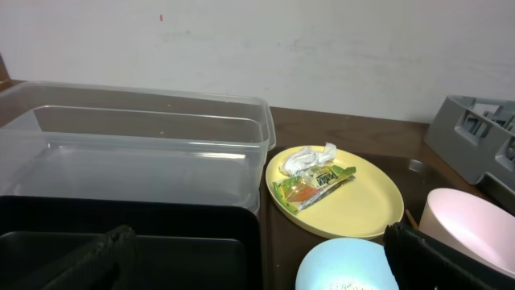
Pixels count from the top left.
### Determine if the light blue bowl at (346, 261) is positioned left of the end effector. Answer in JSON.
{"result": false}

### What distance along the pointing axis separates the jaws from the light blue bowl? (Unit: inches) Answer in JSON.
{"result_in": 4.2}

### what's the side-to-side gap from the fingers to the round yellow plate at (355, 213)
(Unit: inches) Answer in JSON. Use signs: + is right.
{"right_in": 4.9}

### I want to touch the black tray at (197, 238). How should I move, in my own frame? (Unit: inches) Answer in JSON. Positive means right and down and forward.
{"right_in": -2.6, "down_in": 5.6, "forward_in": 5.4}

